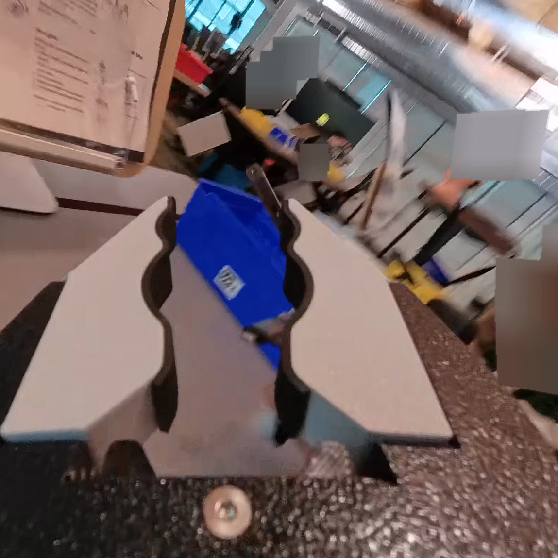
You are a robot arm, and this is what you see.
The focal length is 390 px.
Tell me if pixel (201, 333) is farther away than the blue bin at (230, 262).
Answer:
no
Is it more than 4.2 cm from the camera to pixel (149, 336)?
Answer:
yes
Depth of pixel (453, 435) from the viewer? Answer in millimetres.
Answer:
approximately 70 mm
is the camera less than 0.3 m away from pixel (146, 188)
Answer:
no
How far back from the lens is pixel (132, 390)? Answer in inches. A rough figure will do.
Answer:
approximately 3 in
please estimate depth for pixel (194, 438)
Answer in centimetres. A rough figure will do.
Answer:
approximately 34 cm
